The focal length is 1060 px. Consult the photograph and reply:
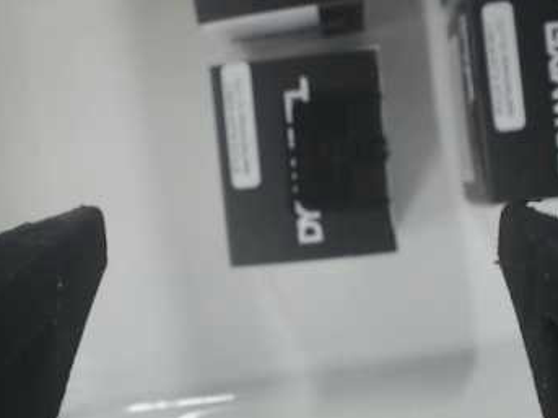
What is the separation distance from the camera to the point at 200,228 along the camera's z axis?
0.35m

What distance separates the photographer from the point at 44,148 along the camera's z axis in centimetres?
35.3

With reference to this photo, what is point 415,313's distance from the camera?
0.34m

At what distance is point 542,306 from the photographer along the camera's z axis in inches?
5.61

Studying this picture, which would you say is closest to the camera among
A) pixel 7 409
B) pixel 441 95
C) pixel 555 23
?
pixel 7 409

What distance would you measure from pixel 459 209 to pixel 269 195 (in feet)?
0.26

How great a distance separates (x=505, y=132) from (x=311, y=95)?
0.176ft

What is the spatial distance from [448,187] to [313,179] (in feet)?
0.22

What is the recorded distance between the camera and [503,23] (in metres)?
0.29

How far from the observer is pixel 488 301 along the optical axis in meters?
0.34

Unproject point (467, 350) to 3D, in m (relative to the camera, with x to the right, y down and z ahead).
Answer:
(0.061, 0.046, 0.343)

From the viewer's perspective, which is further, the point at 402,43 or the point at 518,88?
the point at 402,43

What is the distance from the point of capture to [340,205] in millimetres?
290

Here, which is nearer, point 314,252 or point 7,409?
point 7,409

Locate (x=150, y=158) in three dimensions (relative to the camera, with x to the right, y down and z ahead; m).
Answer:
(-0.043, -0.017, 0.350)

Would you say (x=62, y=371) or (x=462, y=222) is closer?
(x=62, y=371)

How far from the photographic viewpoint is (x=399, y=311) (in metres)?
0.34

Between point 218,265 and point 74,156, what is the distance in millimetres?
60

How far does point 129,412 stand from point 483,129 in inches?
6.05

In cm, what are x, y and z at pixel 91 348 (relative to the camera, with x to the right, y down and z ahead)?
(-6.3, 4.7, 35.5)

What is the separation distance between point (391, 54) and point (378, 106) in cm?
5.8

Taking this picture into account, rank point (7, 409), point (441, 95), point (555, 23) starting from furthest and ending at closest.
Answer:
point (441, 95), point (555, 23), point (7, 409)

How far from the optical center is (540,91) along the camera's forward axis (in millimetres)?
286
